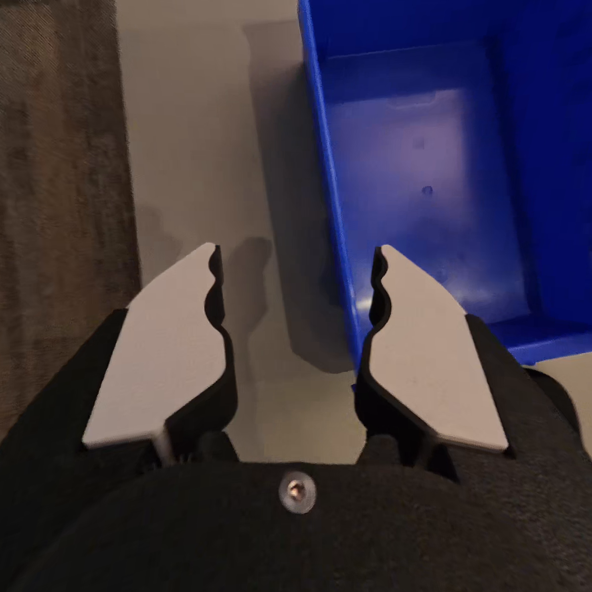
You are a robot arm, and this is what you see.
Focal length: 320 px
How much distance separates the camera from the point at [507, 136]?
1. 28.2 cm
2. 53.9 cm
1.

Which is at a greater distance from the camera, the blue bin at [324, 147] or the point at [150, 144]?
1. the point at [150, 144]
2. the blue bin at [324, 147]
1.

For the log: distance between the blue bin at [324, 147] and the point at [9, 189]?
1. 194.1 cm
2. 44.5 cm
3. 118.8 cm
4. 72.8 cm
3.

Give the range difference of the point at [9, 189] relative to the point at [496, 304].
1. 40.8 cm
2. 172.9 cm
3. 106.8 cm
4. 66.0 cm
4.

